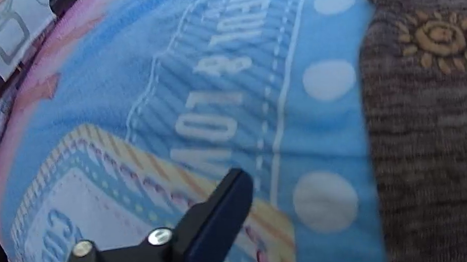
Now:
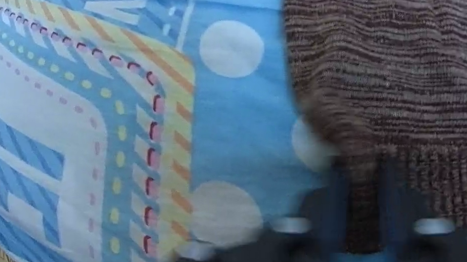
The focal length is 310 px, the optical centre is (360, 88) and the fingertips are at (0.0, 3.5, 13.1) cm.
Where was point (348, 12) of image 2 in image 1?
[437, 153]
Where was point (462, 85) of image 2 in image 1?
out of view
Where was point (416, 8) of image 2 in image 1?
out of view
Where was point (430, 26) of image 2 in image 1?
out of view
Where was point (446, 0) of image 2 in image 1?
out of view
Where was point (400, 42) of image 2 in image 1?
out of view
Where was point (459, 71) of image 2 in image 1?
out of view
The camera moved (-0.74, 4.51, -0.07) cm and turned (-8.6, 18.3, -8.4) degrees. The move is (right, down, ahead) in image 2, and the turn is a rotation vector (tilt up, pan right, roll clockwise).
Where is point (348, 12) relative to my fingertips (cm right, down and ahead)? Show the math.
Same point in image 1: (437, 153)
Lens distortion: small
With the camera's turn undone = (437, 153) rotated by (8.6, -18.3, 8.4) degrees = (330, 107)
Shift in y = 107 - 12 = 95 px
Pixels from centre = 107 - 88 = 19 px
Depth = (focal length * move down - pixels from centre * move ahead) / shift = (310 * 4.51 - 19 * (-0.07)) / 95 = (1398.1 - (-1.33)) / 95 = 1399.43 / 95 = 14.7 cm
Right of the camera = (x - centre x) * depth / focal length = (348 - 360) * 14.7 / 310 = -0.6 cm
Down from the camera = (y - centre y) * depth / focal length = (12 - 88) * 14.7 / 310 = -3.6 cm
From the fingertips = (right, down, depth) - fingertips = (-0.6, -3.6, 14.7) - (0.0, 3.5, 13.1) = (-0.6, -7.1, 1.6) cm
Between the fingers? no
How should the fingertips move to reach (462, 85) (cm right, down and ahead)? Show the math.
Same point in image 1: out of view, so can't triangulate
Depth: about 13.9 cm
Right of the camera = (x - centre x) * depth / focal length = (462 - 360) * 13.9 / 310 = 4.6 cm
Down from the camera = (y - centre y) * depth / focal length = (85 - 88) * 13.9 / 310 = -0.1 cm
From the fingertips = (right, down, depth) - fingertips = (4.6, -0.1, 13.9) - (0.0, 3.5, 13.1) = (4.6, -3.6, 0.8) cm
Between the fingers? no
